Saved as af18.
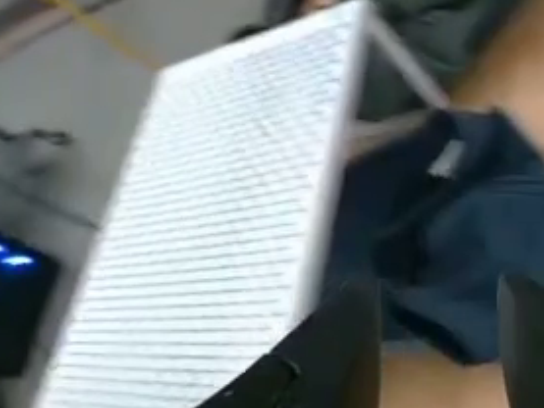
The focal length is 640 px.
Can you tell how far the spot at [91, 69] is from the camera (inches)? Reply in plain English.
It's about 131 inches away.
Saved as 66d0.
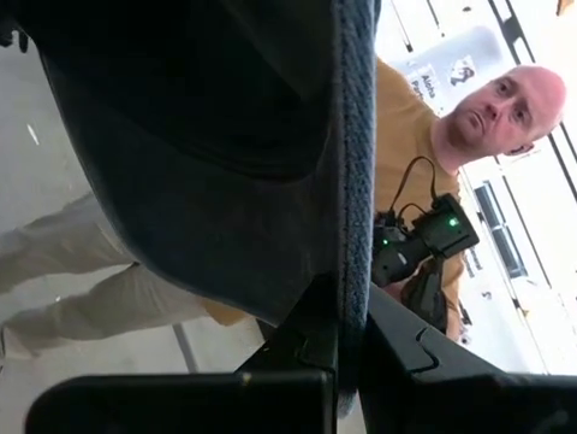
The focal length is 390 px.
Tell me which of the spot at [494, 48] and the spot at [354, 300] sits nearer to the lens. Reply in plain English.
That's the spot at [354, 300].
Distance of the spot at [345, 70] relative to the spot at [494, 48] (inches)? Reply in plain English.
112 inches
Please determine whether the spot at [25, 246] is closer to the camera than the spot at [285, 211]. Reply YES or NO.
NO
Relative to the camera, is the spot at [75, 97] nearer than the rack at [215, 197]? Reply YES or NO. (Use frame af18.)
NO
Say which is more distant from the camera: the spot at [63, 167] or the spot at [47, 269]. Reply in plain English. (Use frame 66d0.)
Looks like the spot at [63, 167].
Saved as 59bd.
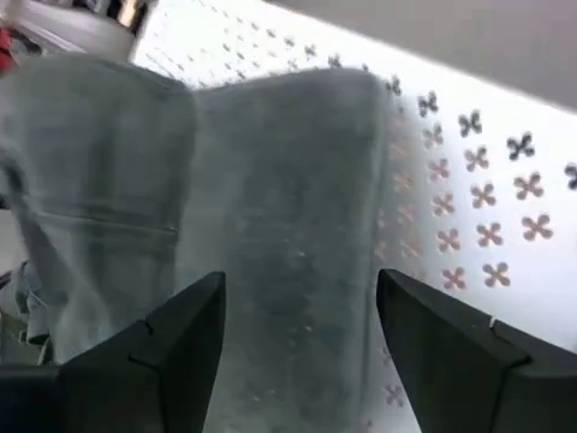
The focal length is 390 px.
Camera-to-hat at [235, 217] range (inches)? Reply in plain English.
The hat at [235, 217] sits about 6 inches away.
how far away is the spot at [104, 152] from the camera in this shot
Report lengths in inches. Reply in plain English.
Depth: 6 inches.
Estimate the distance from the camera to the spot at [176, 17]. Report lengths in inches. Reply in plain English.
10 inches.
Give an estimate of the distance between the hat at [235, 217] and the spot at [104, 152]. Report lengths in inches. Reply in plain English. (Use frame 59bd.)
They're about 3 inches apart.
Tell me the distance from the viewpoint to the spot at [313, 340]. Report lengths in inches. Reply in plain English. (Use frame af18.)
3 inches, roughly.
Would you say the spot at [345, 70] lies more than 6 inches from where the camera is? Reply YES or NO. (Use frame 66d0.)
NO
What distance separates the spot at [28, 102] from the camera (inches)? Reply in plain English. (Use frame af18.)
Approximately 144 inches.
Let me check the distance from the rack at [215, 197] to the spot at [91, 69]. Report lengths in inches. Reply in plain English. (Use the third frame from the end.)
About 121 inches.
